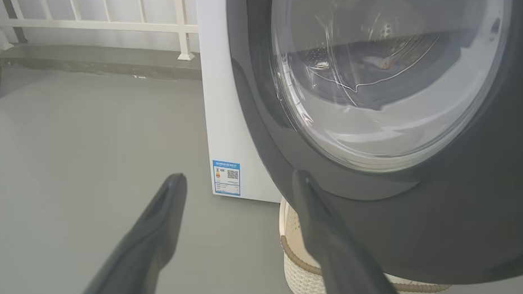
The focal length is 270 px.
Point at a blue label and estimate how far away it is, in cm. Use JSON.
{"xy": [226, 178], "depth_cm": 65.7}
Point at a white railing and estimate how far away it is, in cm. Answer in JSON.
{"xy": [101, 24], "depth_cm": 127.4}
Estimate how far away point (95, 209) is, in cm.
67.0
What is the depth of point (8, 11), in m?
1.325
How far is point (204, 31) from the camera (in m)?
0.475
